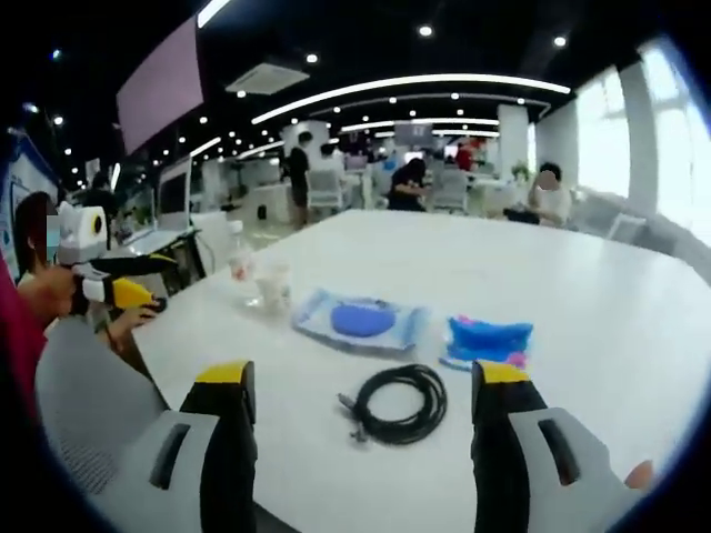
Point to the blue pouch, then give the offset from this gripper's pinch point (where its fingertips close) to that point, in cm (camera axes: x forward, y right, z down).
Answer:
[487,340], offset (15.6, 16.6, 5.5)

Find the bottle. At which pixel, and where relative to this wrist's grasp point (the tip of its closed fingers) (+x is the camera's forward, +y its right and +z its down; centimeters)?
[239,267], offset (29.4, -24.9, -4.5)

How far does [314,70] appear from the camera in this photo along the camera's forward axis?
9.306 feet

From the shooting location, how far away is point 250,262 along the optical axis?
0.439 metres

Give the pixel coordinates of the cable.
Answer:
(399, 403)

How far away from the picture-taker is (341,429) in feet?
0.692

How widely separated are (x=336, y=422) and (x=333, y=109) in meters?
6.025

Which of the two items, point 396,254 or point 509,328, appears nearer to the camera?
point 509,328

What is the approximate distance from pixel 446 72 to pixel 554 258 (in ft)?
13.195

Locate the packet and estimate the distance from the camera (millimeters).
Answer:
(361,320), 382 millimeters

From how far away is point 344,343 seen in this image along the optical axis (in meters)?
0.348

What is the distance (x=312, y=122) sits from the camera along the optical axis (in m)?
4.951

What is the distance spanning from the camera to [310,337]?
366mm

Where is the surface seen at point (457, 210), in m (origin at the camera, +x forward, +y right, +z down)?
(3.005, 1.326, -0.709)

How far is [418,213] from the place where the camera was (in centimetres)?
113.4

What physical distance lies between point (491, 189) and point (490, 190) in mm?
23

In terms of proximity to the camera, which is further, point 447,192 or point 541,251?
point 447,192

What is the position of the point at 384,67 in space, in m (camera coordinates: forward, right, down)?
(3.010, 0.417, -3.340)

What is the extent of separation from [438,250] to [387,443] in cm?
56.3

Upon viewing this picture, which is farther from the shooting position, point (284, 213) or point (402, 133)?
point (284, 213)

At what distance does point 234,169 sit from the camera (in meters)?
4.488
